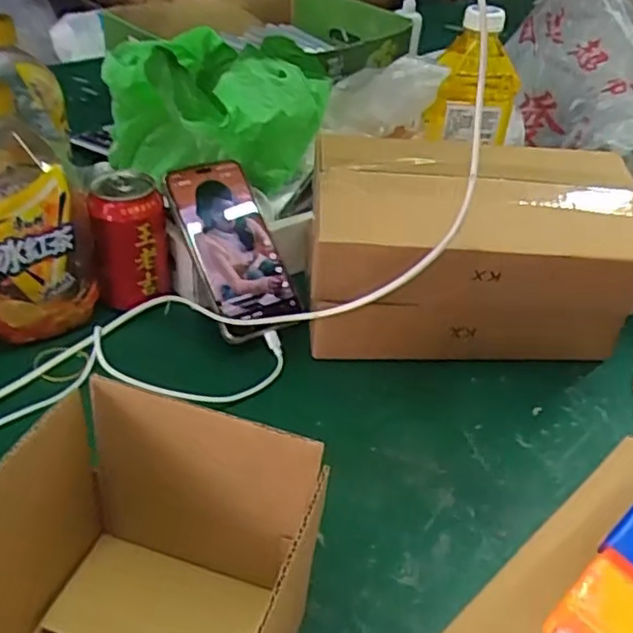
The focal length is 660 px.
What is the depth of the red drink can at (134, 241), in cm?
57.7
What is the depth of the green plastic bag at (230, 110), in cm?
63.2
